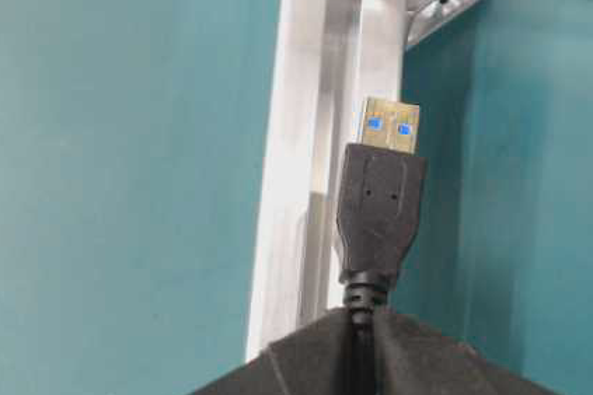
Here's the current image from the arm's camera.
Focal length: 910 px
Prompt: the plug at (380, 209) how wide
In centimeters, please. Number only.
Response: 1.5

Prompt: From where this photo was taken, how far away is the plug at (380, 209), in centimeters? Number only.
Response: 16.3

